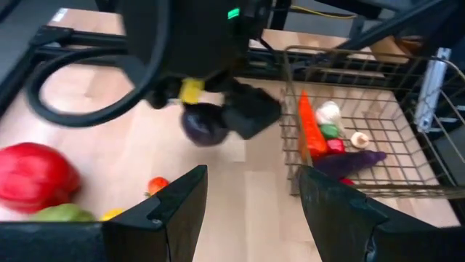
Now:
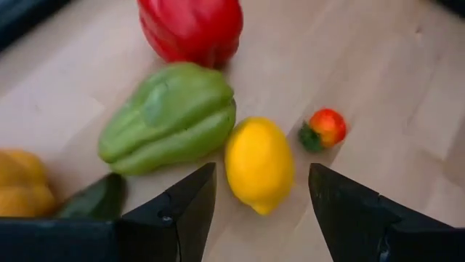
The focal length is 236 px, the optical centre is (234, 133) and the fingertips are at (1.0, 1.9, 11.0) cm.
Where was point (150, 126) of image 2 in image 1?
out of view
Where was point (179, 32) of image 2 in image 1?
[27, 196]
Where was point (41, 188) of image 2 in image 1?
out of view
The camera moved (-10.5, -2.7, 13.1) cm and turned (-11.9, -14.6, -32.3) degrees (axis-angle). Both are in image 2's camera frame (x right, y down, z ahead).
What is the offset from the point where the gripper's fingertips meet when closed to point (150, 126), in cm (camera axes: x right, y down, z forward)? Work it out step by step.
Match in image 1: out of view, so can't triangulate
Depth ~ 15.1 cm
Right of the camera = (x - centre x) * depth / focal length = (150 - 234) * 15.1 / 236 = -5.4 cm
Down from the camera = (y - centre y) * depth / focal length = (126 - 133) * 15.1 / 236 = -0.4 cm
Offset = (right, down, depth) - fingertips = (-5.4, -0.4, 15.1) - (1.0, 1.9, 11.0) = (-6.4, -2.3, 4.1) cm
Would closing now pinch that exact spot? no
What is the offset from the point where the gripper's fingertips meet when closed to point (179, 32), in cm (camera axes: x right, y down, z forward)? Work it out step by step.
Match in image 1: (27, 196)
Lens distortion: too large to triangulate
Depth ~ 17.0 cm
Right of the camera = (x - centre x) * depth / focal length = (179 - 234) * 17.0 / 236 = -4.0 cm
Down from the camera = (y - centre y) * depth / focal length = (32 - 133) * 17.0 / 236 = -7.3 cm
Offset = (right, down, depth) - fingertips = (-4.0, -7.3, 17.0) - (1.0, 1.9, 11.0) = (-5.0, -9.2, 6.0) cm
Would closing now pinch that exact spot? no
